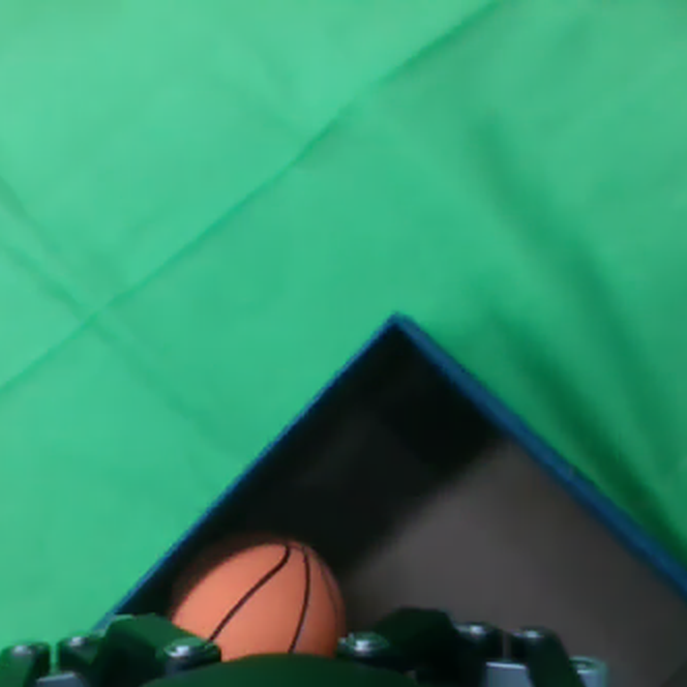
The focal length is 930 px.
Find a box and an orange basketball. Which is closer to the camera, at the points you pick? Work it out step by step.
Box: at (456, 524), depth ≈ 34.0 cm
Orange basketball: at (261, 603), depth ≈ 29.4 cm
Compare the depths: 29.4 < 34.0
Answer: orange basketball
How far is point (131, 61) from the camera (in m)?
0.384
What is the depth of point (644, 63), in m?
0.345
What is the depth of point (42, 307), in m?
0.383
